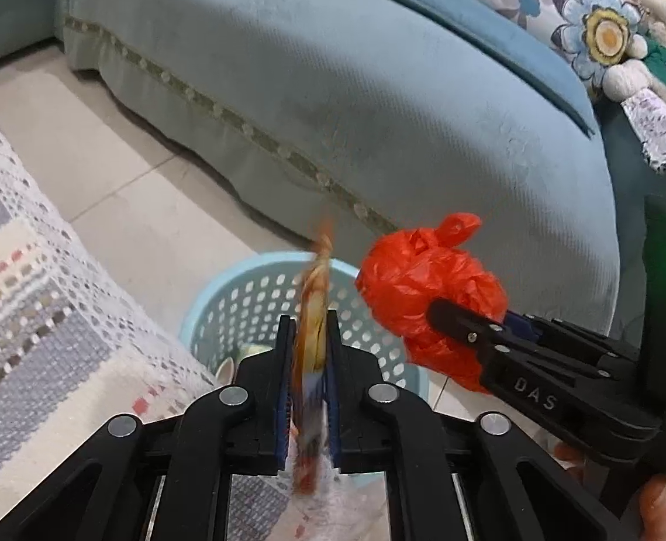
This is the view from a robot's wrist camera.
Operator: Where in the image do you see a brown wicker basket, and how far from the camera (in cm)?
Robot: not in frame
Operator: Report the depth value at the spot at pixel (583, 381). I need it in cm.
Robot: 11.4 centimeters
Operator: Which object lies further away from the lens, the light blue basket seen at (223, 312) or the spot at pixel (338, 307)?
Robot: the spot at pixel (338, 307)
